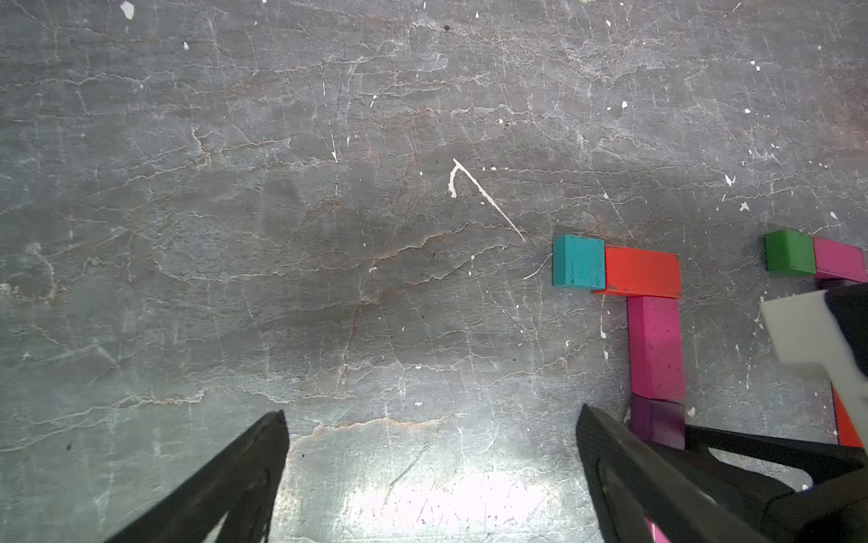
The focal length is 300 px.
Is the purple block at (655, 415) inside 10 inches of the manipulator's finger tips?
yes

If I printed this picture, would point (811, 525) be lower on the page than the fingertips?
yes

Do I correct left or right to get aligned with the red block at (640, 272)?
right

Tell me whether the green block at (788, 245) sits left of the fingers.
no

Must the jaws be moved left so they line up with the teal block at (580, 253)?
no

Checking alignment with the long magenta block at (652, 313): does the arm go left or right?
right

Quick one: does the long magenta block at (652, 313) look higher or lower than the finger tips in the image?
higher

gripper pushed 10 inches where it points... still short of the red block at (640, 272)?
no

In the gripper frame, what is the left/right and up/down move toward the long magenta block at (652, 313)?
right 5.7 inches and down 1.3 inches

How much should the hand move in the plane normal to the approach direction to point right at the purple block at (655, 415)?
right 5.5 inches and down 3.1 inches

